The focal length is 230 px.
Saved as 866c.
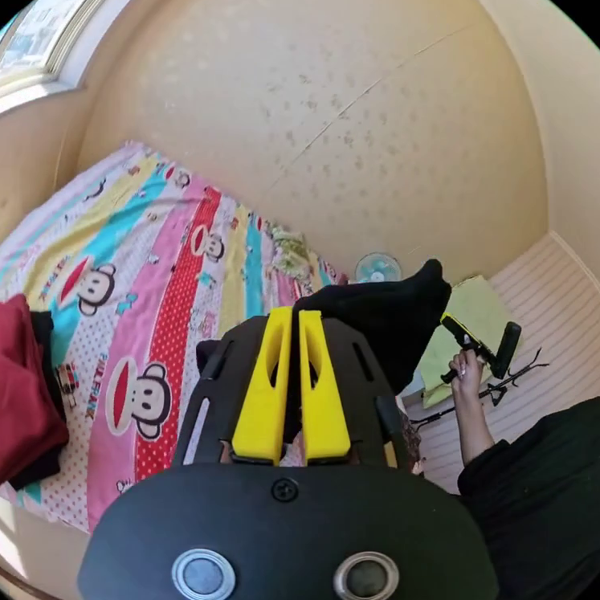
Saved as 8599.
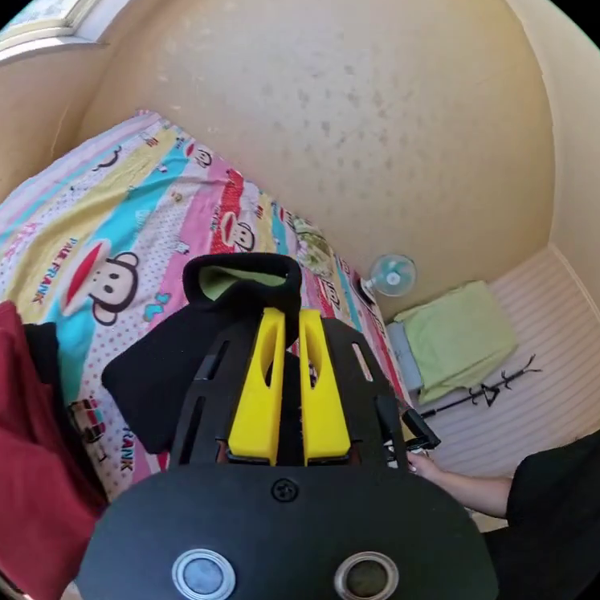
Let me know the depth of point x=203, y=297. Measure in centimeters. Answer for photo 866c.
68.9 centimeters
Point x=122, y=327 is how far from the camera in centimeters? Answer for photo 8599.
32.9 centimeters
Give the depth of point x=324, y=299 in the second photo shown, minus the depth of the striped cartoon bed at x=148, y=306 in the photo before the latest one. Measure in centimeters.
50.6 centimeters
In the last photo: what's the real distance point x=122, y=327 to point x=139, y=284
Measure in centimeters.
10.2 centimeters
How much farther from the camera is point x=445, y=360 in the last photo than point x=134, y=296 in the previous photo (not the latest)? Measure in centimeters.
119.8 centimeters
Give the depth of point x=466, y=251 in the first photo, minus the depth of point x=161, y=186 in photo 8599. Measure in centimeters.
105.1 centimeters
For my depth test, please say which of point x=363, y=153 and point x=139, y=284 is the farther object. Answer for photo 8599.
point x=363, y=153
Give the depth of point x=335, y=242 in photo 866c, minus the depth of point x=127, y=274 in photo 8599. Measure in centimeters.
111.1 centimeters
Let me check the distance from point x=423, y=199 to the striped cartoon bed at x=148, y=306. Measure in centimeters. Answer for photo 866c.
159.1 centimeters
